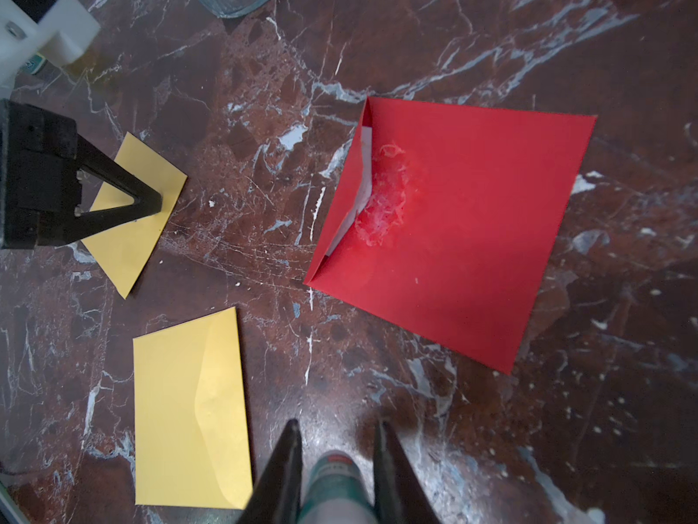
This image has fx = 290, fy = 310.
**Question:** Determine whether the red paper envelope at (437, 239) is narrower than 2 inches. Write 1 for yes and 0 for no.
**Answer:** 0

**Question:** I need to know which is nearer the camera, the yellow envelope at (193, 442) or the red paper envelope at (437, 239). Reply in plain English.
**Answer:** The nearer one is the red paper envelope.

